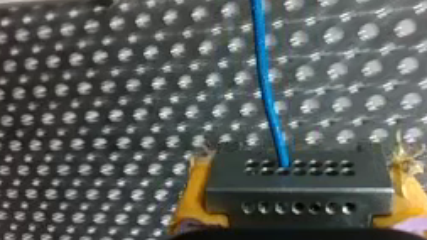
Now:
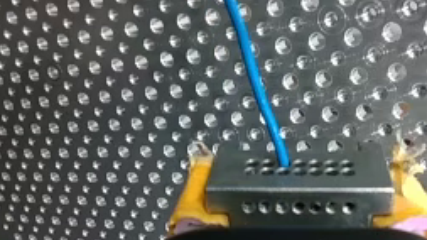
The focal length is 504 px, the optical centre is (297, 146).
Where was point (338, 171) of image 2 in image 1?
on the gripper
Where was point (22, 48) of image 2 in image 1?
out of view
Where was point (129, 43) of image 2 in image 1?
[18, 224]
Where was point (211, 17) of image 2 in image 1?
[79, 217]
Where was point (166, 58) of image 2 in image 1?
[46, 237]
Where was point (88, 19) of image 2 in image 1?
out of view
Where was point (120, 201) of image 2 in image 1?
out of view
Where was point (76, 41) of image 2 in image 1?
out of view
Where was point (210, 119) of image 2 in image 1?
out of view
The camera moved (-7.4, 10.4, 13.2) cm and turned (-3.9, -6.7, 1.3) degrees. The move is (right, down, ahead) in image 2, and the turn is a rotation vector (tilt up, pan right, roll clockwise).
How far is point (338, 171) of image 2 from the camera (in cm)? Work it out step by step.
Match in image 1: it moves with the camera, so can't triangulate
Estimated depth ≈ 12.1 cm
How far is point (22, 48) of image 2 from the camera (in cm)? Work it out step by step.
Match in image 1: out of view, so can't triangulate
Estimated depth ≈ 35.9 cm
